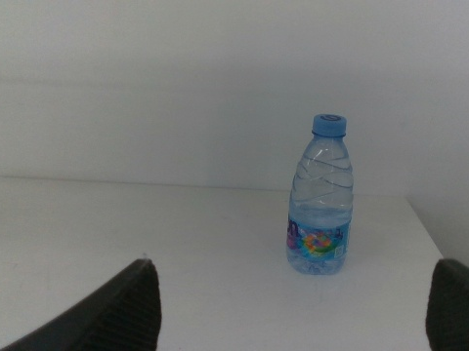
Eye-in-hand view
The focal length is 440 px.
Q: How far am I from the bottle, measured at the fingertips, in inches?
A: 12.6 in
